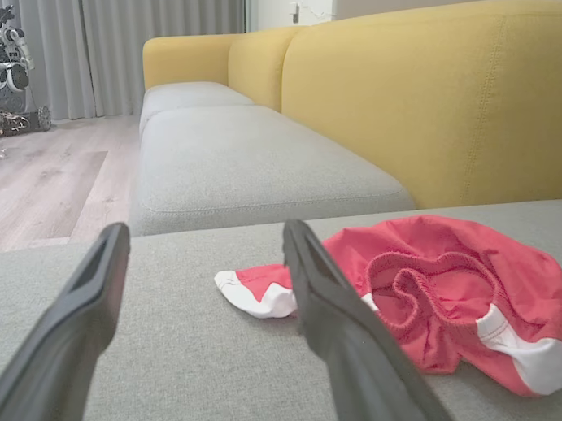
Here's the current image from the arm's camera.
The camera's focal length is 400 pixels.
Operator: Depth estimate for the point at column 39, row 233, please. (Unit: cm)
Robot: 130 centimetres.
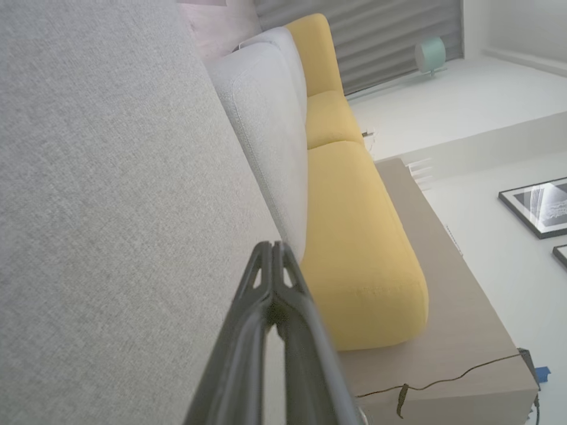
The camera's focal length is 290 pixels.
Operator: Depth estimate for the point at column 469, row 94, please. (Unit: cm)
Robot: 243 centimetres.
